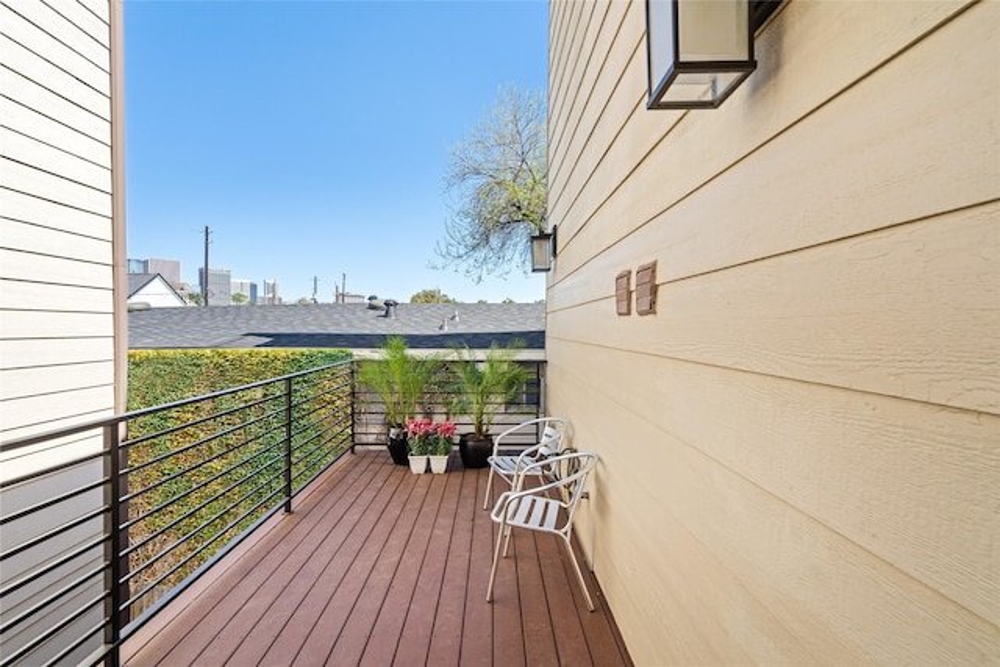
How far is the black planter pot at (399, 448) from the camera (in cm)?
455.5
